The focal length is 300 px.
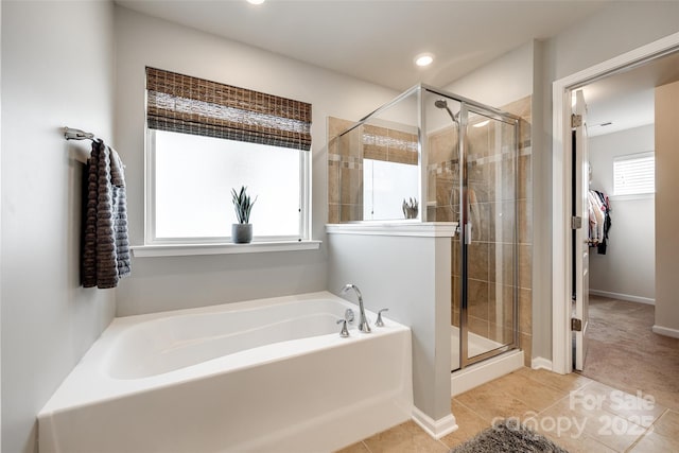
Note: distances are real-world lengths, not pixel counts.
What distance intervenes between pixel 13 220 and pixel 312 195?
1894mm

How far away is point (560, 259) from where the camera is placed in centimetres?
210

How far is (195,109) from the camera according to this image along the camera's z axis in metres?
2.11

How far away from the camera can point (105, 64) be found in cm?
171

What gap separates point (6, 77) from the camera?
32.1 inches

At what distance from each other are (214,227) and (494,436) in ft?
7.09

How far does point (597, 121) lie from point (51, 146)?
5.03m

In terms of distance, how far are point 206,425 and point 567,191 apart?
2.52 metres

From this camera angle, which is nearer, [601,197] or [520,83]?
[520,83]

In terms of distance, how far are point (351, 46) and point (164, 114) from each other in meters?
1.47

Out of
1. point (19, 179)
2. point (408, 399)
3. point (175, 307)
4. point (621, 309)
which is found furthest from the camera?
point (621, 309)

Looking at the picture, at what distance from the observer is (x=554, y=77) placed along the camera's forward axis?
2.16 metres

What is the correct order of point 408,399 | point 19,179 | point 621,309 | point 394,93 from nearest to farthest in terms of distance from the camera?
point 19,179 < point 408,399 < point 394,93 < point 621,309

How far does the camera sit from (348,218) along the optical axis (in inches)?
100.0

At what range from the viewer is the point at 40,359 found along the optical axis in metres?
0.98

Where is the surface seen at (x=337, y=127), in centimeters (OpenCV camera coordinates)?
(-1, -89, 268)

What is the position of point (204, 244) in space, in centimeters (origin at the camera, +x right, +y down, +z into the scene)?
(-98, 13, 215)

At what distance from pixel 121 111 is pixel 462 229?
2.40 metres

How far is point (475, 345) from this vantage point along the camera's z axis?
6.77 ft

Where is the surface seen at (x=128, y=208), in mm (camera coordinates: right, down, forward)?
(-1378, -118, 1940)

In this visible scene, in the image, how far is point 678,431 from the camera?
1.50 meters

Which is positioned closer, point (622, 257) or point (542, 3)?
point (542, 3)

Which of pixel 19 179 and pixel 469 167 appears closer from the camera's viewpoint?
pixel 19 179
